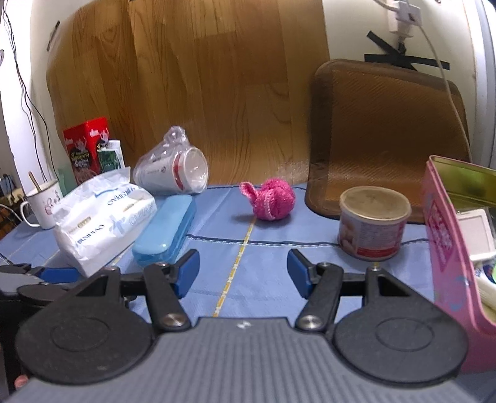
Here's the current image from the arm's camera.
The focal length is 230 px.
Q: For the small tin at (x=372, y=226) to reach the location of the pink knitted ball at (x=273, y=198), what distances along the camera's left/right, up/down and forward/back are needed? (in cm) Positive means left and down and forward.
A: [8.9, -2.8, 10.0]
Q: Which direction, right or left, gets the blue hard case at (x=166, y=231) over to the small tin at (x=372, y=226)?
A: right
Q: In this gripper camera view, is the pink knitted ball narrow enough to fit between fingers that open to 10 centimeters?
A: yep
